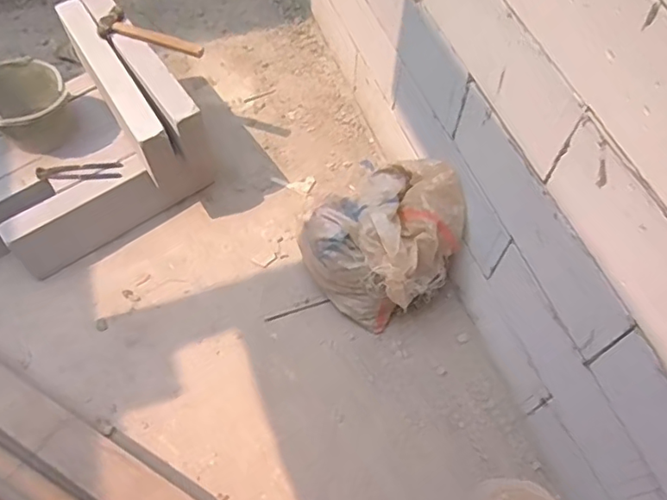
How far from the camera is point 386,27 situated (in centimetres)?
150.8

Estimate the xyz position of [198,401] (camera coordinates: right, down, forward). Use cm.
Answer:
(-34.0, 38.0, 142.2)

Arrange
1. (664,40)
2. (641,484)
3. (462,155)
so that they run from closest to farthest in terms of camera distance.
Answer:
(664,40) < (641,484) < (462,155)

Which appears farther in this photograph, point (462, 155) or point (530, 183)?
point (462, 155)

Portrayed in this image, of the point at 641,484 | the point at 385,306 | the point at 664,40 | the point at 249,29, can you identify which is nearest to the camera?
the point at 664,40

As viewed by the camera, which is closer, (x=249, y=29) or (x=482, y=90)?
(x=482, y=90)

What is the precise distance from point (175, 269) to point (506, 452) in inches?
39.21

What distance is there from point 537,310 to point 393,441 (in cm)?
49.1

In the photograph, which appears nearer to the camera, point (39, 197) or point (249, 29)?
point (39, 197)

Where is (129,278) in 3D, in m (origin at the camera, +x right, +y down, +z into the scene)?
(-0.572, 0.081, 1.592)

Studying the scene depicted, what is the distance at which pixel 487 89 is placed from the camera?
3.749ft

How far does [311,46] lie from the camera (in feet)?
6.847

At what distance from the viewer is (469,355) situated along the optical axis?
150.6 cm

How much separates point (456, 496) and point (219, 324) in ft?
2.382

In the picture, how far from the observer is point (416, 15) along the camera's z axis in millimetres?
1342

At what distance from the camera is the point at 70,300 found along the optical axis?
1.539 m

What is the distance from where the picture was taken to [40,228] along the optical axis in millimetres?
1502

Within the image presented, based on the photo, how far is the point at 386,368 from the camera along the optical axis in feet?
4.852

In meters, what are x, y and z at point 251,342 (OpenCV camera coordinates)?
(-0.215, 0.244, 1.488)

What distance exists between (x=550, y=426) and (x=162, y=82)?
1266mm

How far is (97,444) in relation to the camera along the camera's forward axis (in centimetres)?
129.3

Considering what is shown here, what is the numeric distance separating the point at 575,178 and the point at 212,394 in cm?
98.4

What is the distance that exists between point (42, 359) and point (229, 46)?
1.264m
